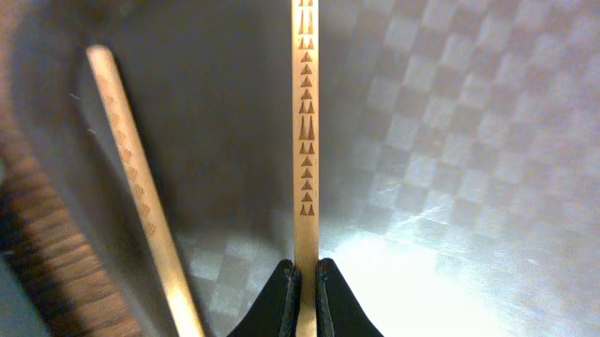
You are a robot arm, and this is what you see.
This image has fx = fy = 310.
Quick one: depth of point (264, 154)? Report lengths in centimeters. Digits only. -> 12.1
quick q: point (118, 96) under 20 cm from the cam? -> yep
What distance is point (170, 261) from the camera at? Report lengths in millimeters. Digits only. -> 118
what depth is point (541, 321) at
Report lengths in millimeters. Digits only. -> 133
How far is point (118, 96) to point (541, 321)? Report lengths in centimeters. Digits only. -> 19.9
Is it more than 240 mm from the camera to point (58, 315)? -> nope
